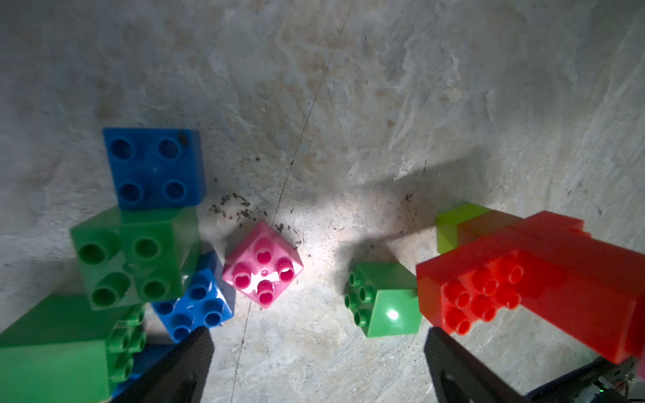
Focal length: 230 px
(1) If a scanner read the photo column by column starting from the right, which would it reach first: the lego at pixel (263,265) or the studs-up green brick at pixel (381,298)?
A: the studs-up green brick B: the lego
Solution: A
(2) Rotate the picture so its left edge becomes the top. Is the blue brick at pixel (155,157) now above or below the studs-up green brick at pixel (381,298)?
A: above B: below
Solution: A
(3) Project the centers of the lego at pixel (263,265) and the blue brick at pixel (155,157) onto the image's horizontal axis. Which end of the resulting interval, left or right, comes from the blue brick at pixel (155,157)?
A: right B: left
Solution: B
